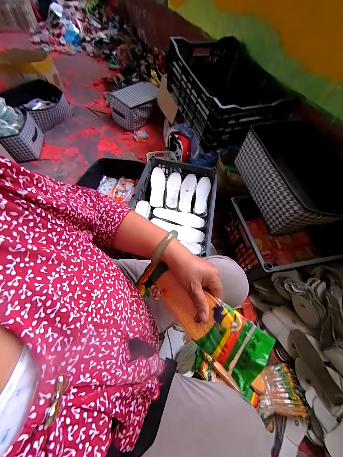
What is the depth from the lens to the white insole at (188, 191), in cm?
81.1
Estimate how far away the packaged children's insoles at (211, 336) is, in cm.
29.4
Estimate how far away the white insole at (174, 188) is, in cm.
81.0
